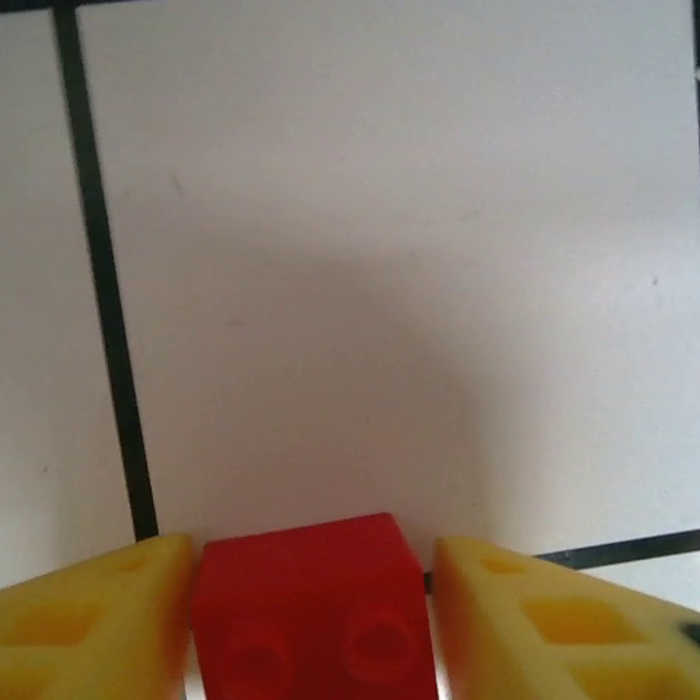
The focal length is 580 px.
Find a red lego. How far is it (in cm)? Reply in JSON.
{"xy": [315, 607], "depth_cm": 7.4}
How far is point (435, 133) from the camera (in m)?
0.090
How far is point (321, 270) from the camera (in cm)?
9.1
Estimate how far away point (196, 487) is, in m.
0.094
